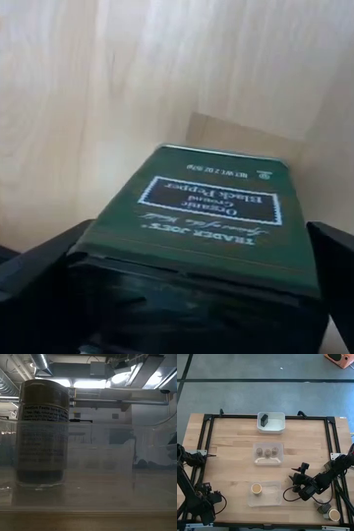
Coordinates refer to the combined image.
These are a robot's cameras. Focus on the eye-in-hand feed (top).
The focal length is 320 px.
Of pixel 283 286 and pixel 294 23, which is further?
pixel 294 23

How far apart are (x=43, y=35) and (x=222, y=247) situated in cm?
11.7

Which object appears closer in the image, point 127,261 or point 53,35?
point 127,261

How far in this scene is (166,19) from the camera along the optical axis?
12.1 cm

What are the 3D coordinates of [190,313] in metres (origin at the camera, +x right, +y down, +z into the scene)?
(0.003, 0.030, 0.070)

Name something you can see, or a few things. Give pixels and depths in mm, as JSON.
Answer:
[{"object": "dark green black-pepper tin", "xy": [206, 213], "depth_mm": 89}]

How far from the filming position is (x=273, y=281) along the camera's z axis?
0.218 ft

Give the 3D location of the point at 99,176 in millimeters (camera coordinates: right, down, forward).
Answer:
(-38, 0, 155)

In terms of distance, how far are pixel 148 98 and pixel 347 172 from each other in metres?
0.087

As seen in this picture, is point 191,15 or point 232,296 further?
point 191,15

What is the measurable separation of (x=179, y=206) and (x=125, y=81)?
2.72 inches

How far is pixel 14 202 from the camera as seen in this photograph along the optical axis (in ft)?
0.564

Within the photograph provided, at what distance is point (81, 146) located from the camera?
0.493 feet

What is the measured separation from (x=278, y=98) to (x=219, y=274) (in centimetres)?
8.3

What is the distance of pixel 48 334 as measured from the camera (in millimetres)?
71

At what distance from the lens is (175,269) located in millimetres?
68

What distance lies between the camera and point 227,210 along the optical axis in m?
0.091

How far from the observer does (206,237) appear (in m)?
0.078
